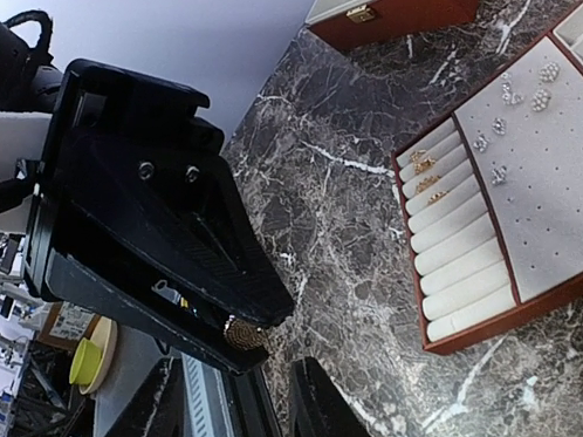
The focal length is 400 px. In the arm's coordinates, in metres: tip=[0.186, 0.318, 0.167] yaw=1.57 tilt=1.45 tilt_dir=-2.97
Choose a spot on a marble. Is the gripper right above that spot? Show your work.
Marble: at (539, 387)
Where the gripper would land: (495, 416)
Offset right in the picture ≈ 0.028 m
Offset up in the picture ≈ 0.002 m
Picture right, in the arm's axes = (cos(yaw), sin(yaw)) = (cos(1.57), sin(1.57)) = (0.001, 1.000)
Picture up, in the arm's axes = (-sin(yaw), cos(yaw)) = (-1.000, 0.001)
Move = offset right × picture right + offset up × picture up = 0.028 × (0.001, 1.000) + 0.002 × (-1.000, 0.001) = (-0.002, 0.028) m
Goal = tip + move = (0.186, 0.318) + (-0.002, 0.028) = (0.184, 0.346) m
Length of the move = √((-0.002)² + 0.028²) = 0.028 m
Lined up (within 0.02 m)? 0.028 ≥ 0.02, so no
